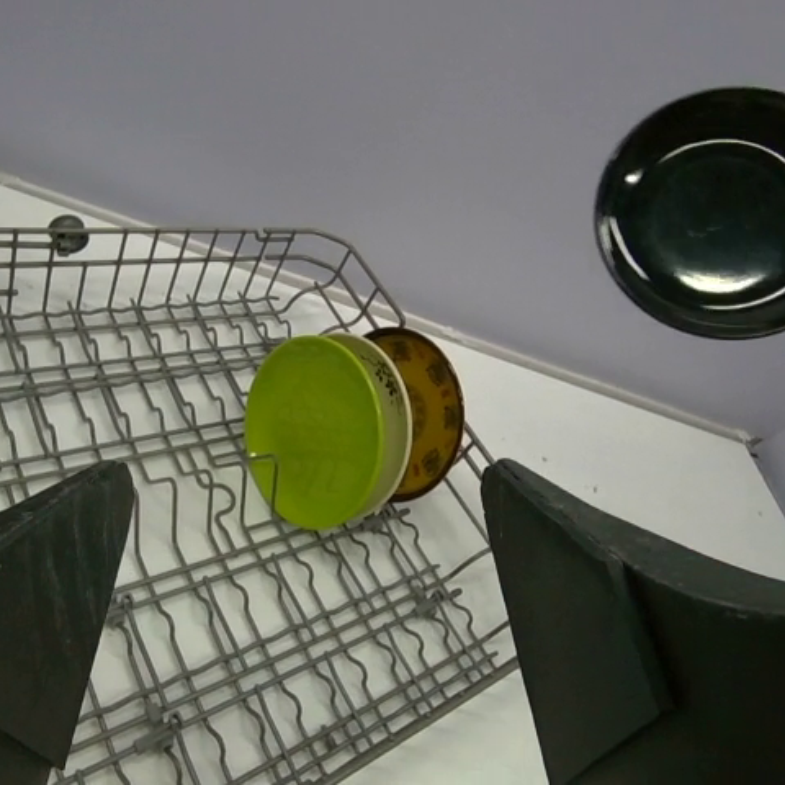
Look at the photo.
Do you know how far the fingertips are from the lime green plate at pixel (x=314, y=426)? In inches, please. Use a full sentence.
The lime green plate at pixel (x=314, y=426) lies roughly 13.4 inches from the fingertips.
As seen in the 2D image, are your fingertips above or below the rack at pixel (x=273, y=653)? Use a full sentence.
In the 2D image, the fingertips are above the rack at pixel (x=273, y=653).
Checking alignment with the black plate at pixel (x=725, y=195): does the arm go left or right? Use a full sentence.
Compared with the jaws, the black plate at pixel (x=725, y=195) is off to the right.
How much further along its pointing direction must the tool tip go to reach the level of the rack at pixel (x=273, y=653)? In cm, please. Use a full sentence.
The along-axis distance from the fingertips to the rack at pixel (x=273, y=653) works out to 6.2 centimetres.
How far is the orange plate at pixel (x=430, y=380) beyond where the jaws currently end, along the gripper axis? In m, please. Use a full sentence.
The axial distance from the jaws to the orange plate at pixel (x=430, y=380) is 0.266 metres.
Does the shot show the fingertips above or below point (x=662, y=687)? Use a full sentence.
The fingertips appear above point (x=662, y=687) in the shot.
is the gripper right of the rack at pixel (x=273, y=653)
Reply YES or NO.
YES
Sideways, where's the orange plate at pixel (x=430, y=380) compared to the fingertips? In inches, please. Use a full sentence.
The sideways correction needed to align the end effector with the orange plate at pixel (x=430, y=380) is 3.5 inches to the right.
